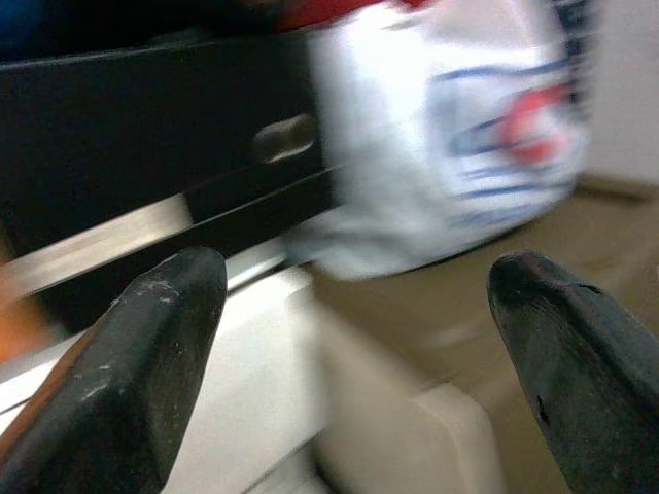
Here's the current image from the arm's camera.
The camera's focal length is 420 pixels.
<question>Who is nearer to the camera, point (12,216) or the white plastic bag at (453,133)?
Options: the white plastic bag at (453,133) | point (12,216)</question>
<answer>point (12,216)</answer>
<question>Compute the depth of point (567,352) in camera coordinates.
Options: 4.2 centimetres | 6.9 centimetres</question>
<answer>6.9 centimetres</answer>
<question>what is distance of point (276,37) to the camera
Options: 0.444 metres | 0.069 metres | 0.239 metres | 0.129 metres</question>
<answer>0.239 metres</answer>
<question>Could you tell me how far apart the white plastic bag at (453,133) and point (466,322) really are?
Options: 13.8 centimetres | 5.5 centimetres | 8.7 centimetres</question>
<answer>13.8 centimetres</answer>
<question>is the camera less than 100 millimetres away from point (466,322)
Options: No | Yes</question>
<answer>No</answer>
